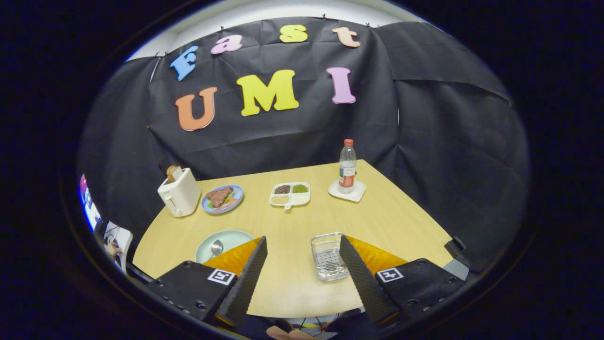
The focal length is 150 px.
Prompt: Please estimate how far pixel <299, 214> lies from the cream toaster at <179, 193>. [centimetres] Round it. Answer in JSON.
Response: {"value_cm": 47}

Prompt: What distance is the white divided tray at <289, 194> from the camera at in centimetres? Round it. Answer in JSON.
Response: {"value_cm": 58}

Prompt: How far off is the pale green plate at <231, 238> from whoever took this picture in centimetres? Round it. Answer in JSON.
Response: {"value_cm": 38}

